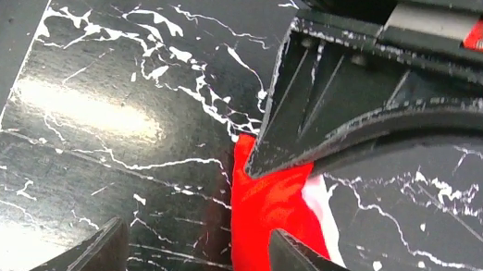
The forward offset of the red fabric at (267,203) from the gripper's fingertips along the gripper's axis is 3.3 cm.
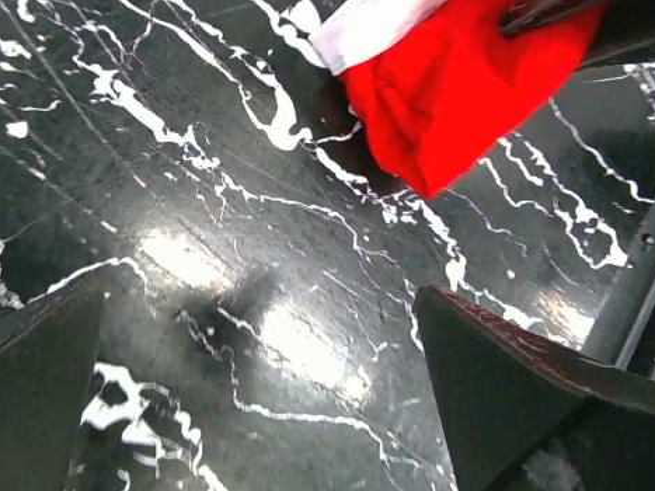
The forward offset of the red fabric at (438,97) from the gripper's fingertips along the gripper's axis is 8.5 cm.
